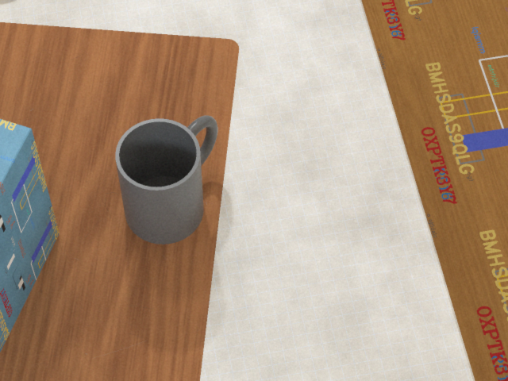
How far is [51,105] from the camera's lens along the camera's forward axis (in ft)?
3.775

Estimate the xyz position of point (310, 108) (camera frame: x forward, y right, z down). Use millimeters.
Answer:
(1151, 51, -74)

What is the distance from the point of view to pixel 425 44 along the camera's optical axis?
230.3 cm

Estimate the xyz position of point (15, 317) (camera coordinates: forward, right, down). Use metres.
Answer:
(1.037, -0.194, 0.103)

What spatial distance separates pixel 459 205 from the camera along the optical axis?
2.132m

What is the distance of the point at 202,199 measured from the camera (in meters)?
1.077

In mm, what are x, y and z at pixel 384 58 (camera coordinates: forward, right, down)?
(2287, 235, -237)

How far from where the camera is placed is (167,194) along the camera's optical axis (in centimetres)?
100.9

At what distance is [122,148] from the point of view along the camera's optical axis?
1.031m

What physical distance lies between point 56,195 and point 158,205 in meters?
0.124

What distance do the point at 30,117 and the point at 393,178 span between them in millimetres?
329

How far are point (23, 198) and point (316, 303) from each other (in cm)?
25.6

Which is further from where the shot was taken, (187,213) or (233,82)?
(233,82)

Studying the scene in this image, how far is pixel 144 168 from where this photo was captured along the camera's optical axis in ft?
3.569

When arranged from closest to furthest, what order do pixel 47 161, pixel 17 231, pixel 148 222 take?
pixel 17 231 → pixel 148 222 → pixel 47 161

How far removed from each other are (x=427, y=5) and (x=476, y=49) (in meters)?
0.131

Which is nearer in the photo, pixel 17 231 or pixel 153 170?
pixel 17 231

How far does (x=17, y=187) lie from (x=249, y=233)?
22.2 cm

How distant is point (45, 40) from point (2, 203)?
297 millimetres

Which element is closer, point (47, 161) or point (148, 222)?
point (148, 222)

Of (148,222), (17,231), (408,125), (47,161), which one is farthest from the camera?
(408,125)

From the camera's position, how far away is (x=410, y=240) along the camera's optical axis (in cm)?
108.2

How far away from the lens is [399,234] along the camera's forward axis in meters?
1.085
